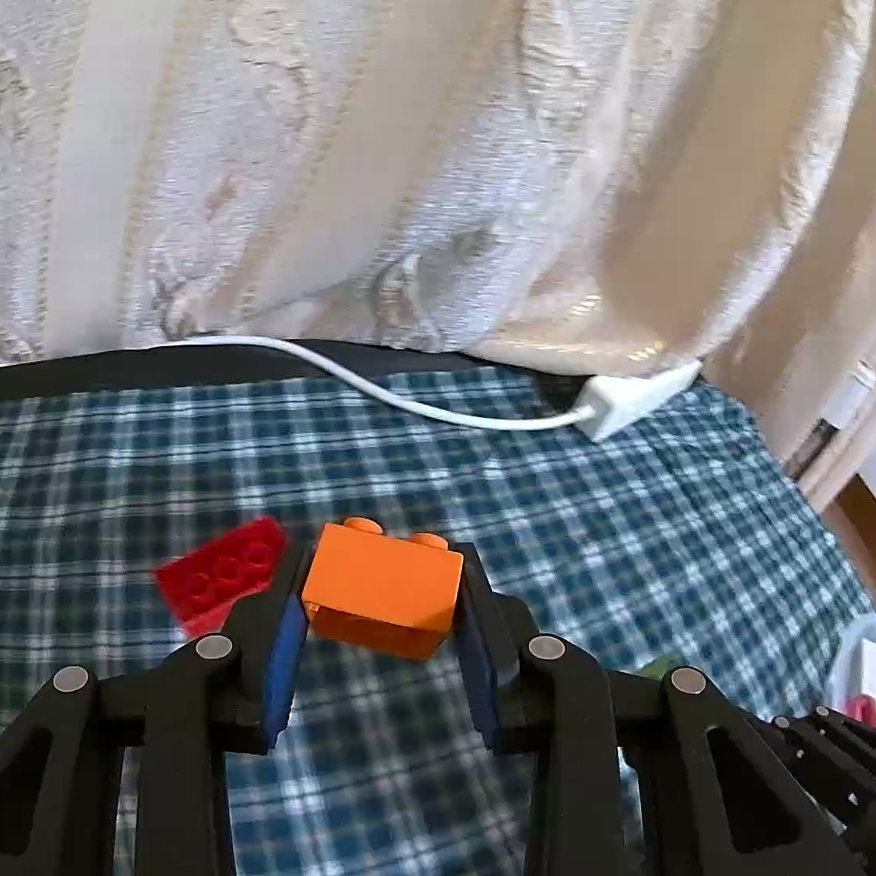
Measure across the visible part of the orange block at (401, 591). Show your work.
Physical span ≈ 3.1 cm
Endpoints: (310, 570), (454, 604)
Apparent span = sqrt((454 - 310)^2 + (604 - 570)^2) = 148 px
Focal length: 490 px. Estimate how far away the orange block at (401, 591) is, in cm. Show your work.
Depth = focal length * physical span / apparent span = 490 * 3.1 / 148 = 10.3 cm
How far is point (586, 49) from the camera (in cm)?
16.4
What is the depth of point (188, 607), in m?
0.186
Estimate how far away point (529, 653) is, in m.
0.074
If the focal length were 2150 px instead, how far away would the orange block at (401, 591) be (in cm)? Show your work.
Depth = focal length * physical span / apparent span = 2150 * 3.1 / 148 = 45.0 cm
